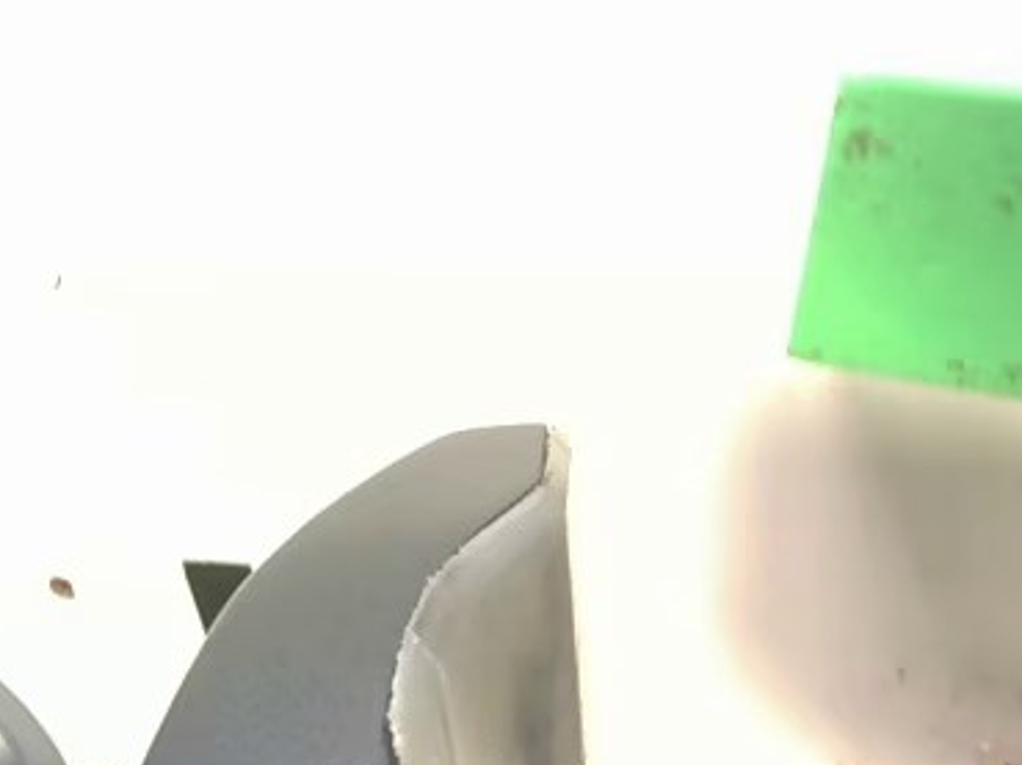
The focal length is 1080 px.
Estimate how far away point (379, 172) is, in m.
0.203
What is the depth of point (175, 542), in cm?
26.3
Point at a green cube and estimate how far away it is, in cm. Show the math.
Position in the image: (976, 211)
Edges: (949, 384), (1004, 91)
Apparent size = √((1004 − 949)² + (384 − 91)²) = 298 px
Real size ≈ 3.9 cm
Depth = focal length × real size / apparent size = 1080 × 3.9 / 298 = 14.1 cm
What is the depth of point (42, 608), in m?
0.288
